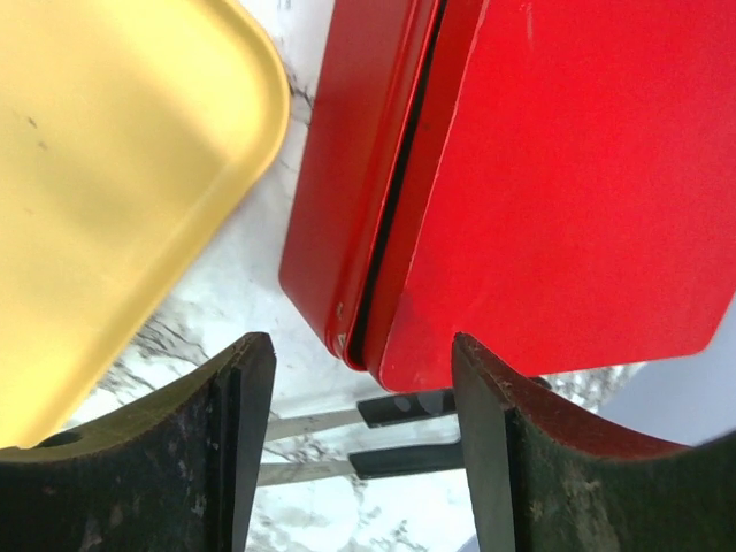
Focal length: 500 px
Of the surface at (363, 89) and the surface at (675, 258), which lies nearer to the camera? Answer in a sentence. When the surface at (363, 89) and the surface at (675, 258) are compared by distance to the camera, the closer is the surface at (363, 89).
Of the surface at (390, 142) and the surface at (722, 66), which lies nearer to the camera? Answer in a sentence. When the surface at (390, 142) and the surface at (722, 66) are compared by distance to the camera, the closer is the surface at (390, 142).
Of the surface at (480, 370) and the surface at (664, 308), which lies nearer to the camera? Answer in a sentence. When the surface at (480, 370) and the surface at (664, 308) are compared by distance to the camera, the closer is the surface at (480, 370).
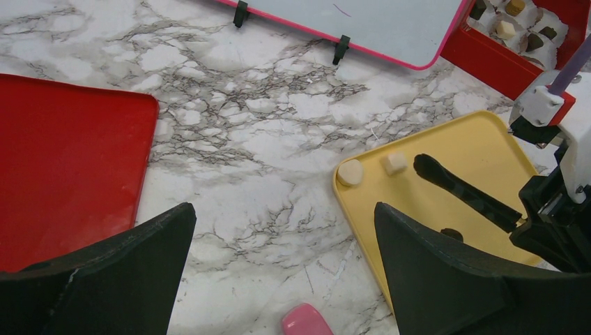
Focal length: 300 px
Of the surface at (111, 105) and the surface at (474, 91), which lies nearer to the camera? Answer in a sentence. When the surface at (111, 105) and the surface at (474, 91) are compared by distance to the camera, the closer is the surface at (111, 105).
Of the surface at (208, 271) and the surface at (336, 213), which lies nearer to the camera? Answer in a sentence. When the surface at (208, 271) and the surface at (336, 213) are compared by distance to the camera, the closer is the surface at (208, 271).
